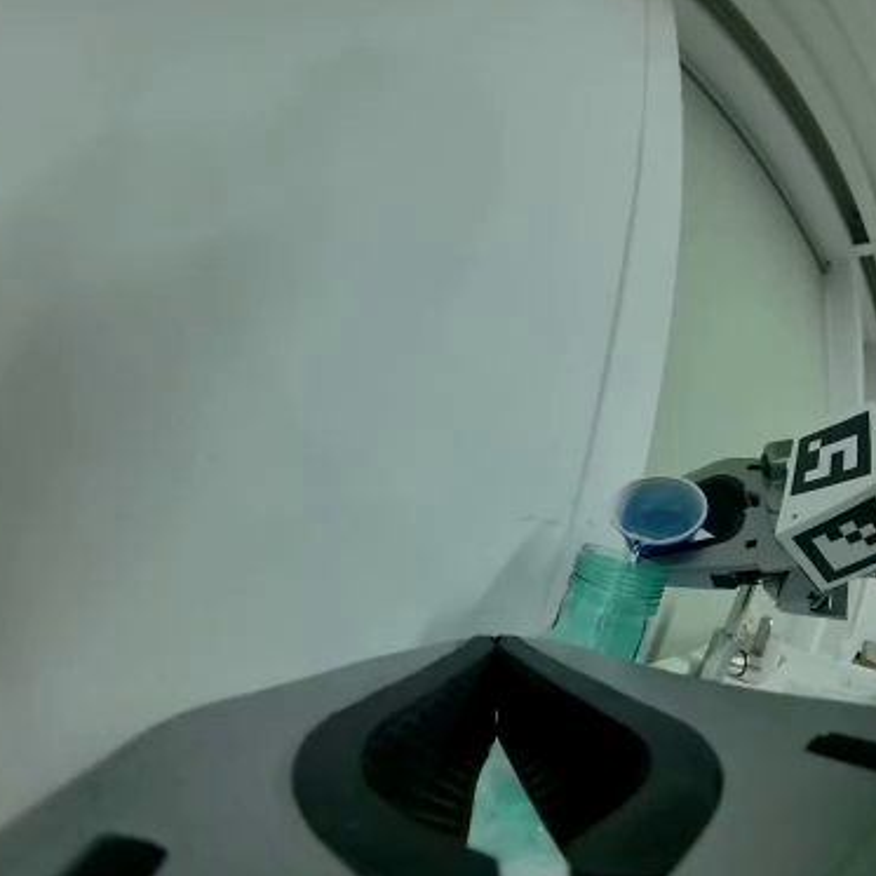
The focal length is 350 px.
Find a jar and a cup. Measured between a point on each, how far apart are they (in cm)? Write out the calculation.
Jar: at (614, 600), depth ≈ 20.6 cm
Cup: at (663, 510), depth ≈ 27.6 cm
Gap across the image ≈ 8.1 cm
Depth gap = 27.6 − 20.6 = 7.0 cm
Distance = √(gap across the image² + depth gap²) = √(8.1² + 7.0²) = 10.7 cm
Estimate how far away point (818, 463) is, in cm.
16.6
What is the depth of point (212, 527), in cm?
20.4
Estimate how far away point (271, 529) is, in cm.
22.3
